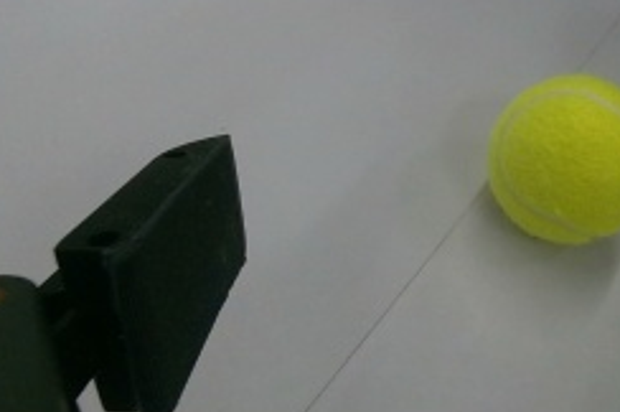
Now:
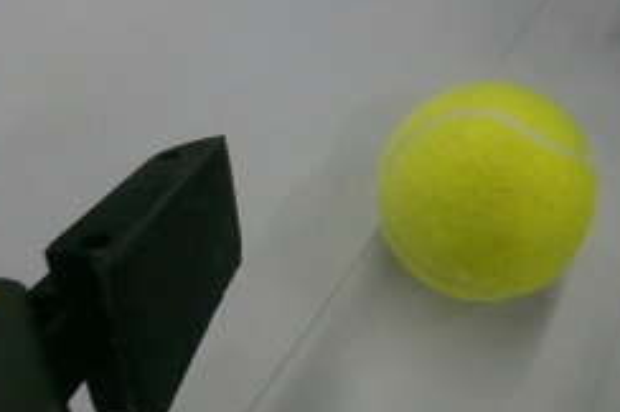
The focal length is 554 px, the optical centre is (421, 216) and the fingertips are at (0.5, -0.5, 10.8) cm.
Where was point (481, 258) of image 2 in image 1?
[574, 197]
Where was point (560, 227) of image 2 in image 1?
out of view
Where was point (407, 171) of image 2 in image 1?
[519, 132]
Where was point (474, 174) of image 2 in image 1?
[572, 133]
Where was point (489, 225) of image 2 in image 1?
[582, 170]
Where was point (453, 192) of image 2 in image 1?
[556, 145]
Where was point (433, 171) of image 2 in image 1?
[540, 131]
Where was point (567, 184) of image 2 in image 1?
out of view
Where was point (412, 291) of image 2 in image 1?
[508, 238]
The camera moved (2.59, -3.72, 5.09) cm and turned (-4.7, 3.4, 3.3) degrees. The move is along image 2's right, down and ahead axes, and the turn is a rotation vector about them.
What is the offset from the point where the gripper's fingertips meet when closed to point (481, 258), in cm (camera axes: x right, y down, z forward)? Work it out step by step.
Match in image 1: (574, 197)
Lens distortion: small
With the camera's turn undone = (574, 197) rotated by (4.7, -3.4, -3.3) degrees = (537, 144)
Shift in y = 144 - 258 = -114 px
Pixels from centre = 144 - 216 = -72 px
Depth = (focal length * move down - pixels from centre * move ahead) / shift = (554 * (-3.72) - (-72) * 5.09) / (-114) = (-2060.88 - (-366.48)) / (-114) = -1694.4 / (-114) = 14.9 cm
Right of the camera = (x - centre x) * depth / focal length = (481 - 421) * 14.9 / 554 = 1.6 cm
Down from the camera = (y - centre y) * depth / focal length = (258 - 216) * 14.9 / 554 = 1.1 cm
From the fingertips = (right, down, depth) - fingertips = (1.6, 1.1, 14.9) - (0.5, -0.5, 10.8) = (1.1, 1.6, 4.1) cm
Would the fingertips close on that exact spot? no
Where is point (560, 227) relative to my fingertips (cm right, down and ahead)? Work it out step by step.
Match in image 1: out of view, so can't triangulate
Depth ~ 14.9 cm
Right of the camera = (x - centre x) * depth / focal length = (560 - 421) * 14.9 / 554 = 3.7 cm
Down from the camera = (y - centre y) * depth / focal length = (227 - 216) * 14.9 / 554 = 0.3 cm
From the fingertips = (right, down, depth) - fingertips = (3.7, 0.3, 14.9) - (0.5, -0.5, 10.8) = (3.2, 0.8, 4.1) cm
Would the fingertips close on that exact spot? no
